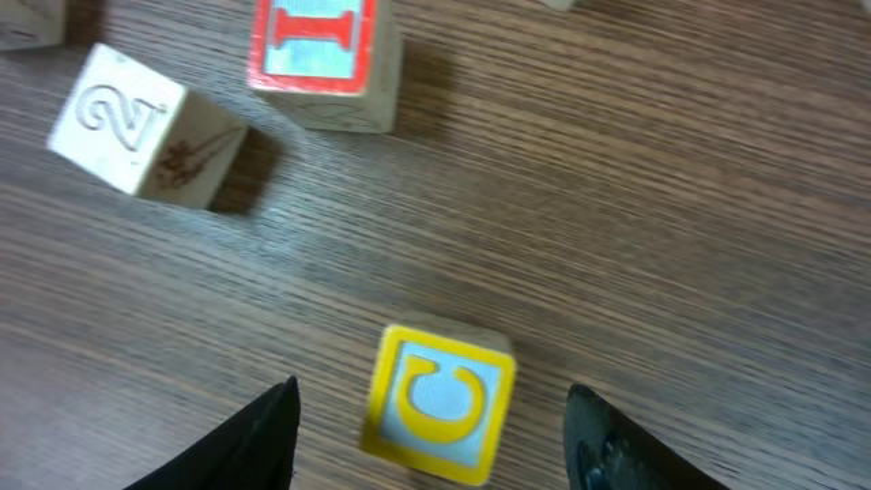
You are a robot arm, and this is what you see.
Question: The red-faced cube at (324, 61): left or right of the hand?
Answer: left

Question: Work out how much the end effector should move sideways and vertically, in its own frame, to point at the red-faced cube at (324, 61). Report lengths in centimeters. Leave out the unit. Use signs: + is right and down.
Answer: -2.5, -6.7

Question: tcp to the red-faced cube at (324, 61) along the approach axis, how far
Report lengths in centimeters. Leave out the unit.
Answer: 3.7

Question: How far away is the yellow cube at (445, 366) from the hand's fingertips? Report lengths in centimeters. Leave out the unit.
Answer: 0.9

